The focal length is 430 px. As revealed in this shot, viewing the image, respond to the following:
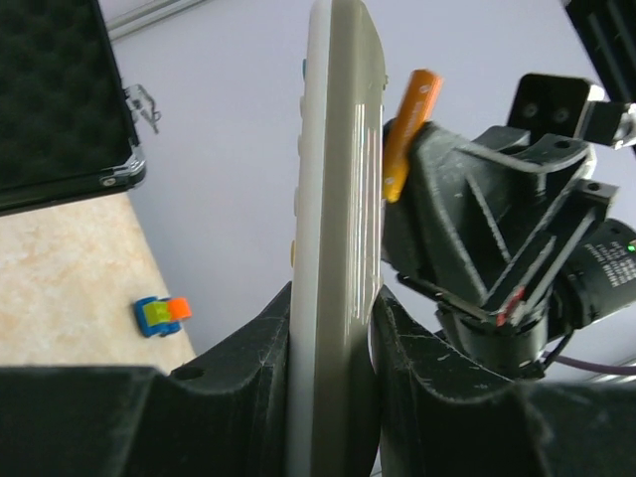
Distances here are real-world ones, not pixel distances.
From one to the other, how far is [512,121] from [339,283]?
209 mm

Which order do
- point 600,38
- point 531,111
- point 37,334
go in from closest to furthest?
point 531,111 < point 37,334 < point 600,38

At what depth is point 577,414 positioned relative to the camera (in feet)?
0.10

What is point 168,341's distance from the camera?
0.71 m

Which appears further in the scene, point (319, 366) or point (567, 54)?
point (567, 54)

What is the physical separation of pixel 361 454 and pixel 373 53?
0.10 m

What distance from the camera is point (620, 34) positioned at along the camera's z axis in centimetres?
186.5

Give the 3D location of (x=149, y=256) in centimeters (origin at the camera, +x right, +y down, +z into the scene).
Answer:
(-30.3, 3.3, 78.6)

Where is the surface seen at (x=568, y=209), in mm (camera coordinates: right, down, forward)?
(124, -15, 206)

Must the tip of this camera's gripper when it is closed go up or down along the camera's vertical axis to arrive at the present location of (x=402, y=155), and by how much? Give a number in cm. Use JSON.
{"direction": "up", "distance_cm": 4.7}

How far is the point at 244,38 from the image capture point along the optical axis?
859 millimetres

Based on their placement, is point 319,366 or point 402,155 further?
point 402,155

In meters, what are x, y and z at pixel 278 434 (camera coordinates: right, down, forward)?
(-0.008, 0.038, 0.083)

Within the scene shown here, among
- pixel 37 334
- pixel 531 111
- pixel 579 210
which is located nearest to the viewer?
pixel 579 210

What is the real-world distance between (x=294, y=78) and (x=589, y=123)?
70.0 centimetres

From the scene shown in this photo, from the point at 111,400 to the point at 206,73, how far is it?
92.0cm

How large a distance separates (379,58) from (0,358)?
433 mm

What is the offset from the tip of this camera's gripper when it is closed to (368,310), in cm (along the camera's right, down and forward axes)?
(0.6, -0.2, -4.5)

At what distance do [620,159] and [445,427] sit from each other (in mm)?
1033

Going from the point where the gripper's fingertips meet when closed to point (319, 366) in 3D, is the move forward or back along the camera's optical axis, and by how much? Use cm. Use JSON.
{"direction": "back", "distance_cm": 5.7}

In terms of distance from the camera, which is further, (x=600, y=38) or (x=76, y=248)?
(x=600, y=38)

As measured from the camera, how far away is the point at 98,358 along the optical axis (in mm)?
524

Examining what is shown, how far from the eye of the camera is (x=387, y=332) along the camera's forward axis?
9.9cm

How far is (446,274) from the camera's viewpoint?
0.17 metres

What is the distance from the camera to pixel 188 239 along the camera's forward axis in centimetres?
86.1

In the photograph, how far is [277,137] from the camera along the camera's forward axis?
85.4cm

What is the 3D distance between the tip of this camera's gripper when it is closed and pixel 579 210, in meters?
0.14
